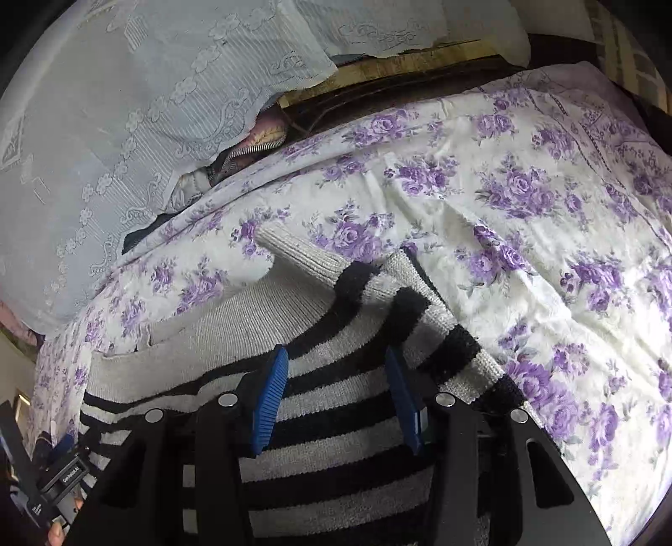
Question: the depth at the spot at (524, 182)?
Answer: Looking through the camera, the spot at (524, 182) is about 16.4 cm away.

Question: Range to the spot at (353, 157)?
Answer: The spot at (353, 157) appears at a camera distance of 22.4 cm.

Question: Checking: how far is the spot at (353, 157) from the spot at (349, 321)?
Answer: The distance separating the spot at (353, 157) and the spot at (349, 321) is roughly 16.7 cm.

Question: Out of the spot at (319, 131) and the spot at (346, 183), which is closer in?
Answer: Of the spot at (319, 131) and the spot at (346, 183), the shallower in depth is the spot at (346, 183).

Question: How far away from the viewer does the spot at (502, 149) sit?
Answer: The spot at (502, 149) appears at a camera distance of 17.7 cm.

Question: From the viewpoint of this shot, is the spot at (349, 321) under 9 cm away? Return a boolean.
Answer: False

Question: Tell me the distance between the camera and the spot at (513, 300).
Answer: The spot at (513, 300) sits 11.5 cm from the camera.

